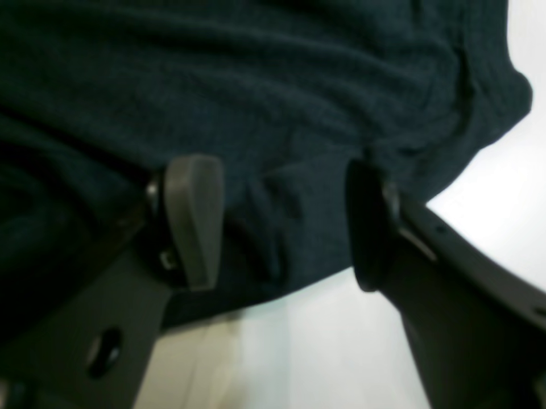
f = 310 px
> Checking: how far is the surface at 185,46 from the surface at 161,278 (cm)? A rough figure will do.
That's roughly 11cm.
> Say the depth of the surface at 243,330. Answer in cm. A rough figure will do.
It's about 14cm away.
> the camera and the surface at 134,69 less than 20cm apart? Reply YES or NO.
YES.
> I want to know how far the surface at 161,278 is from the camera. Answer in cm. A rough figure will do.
The depth is 9cm.
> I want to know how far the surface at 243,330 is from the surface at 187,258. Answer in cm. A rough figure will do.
Looks like 7cm.
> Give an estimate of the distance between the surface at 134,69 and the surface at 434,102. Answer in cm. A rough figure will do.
My estimate is 15cm.
